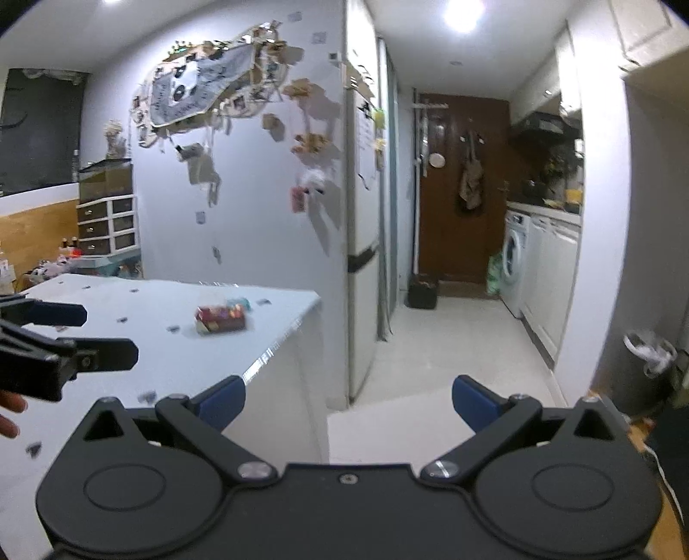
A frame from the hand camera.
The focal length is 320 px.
Prompt: Is the spot at pixel (502, 283) nearer to the camera than the spot at pixel (352, 287), or the other way round?
Response: the spot at pixel (352, 287)

Prompt: Is the spot at pixel (296, 372) nearer to the camera than the spot at pixel (443, 179), or the other way round?
Response: the spot at pixel (296, 372)

Prompt: Is the spot at pixel (483, 413) nearer to the camera than the spot at pixel (142, 362), or the other way round?
Response: the spot at pixel (483, 413)

Prompt: Depth estimate for the spot at pixel (624, 346), please.
Response: 91.2 cm

